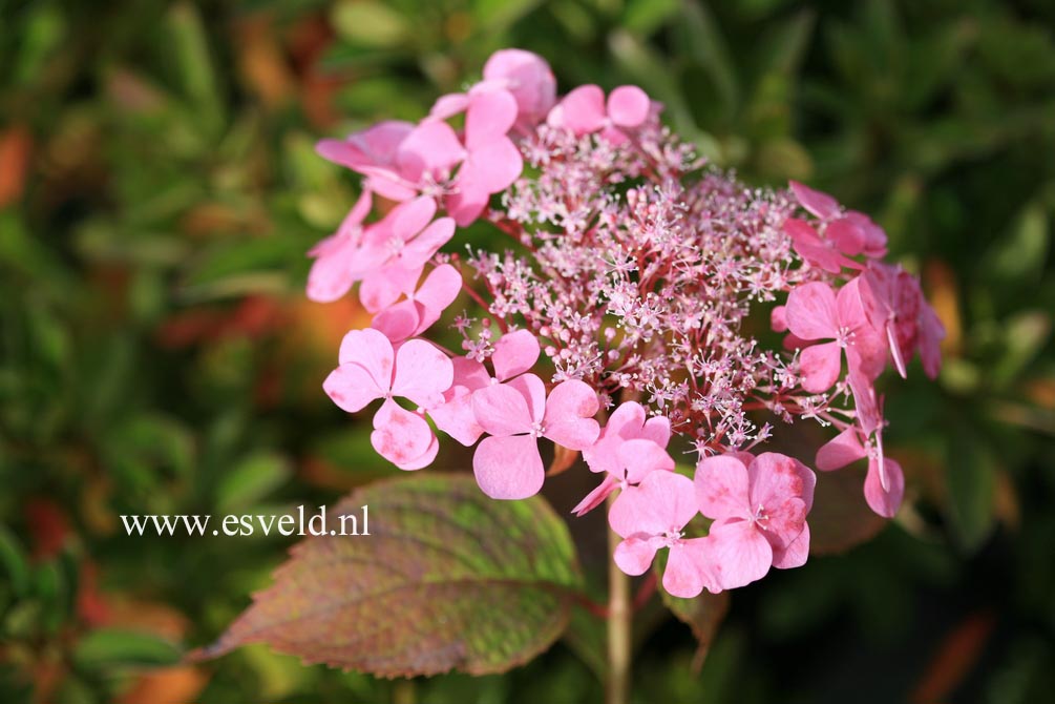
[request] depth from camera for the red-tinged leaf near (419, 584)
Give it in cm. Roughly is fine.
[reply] 28 cm, roughly.
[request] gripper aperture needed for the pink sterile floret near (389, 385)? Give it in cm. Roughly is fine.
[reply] My estimate is 3 cm.
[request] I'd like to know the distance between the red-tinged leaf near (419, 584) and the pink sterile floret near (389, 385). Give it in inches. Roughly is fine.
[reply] Somewhere around 2 in.
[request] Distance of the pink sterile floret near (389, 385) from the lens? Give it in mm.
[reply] I'd say 244 mm.
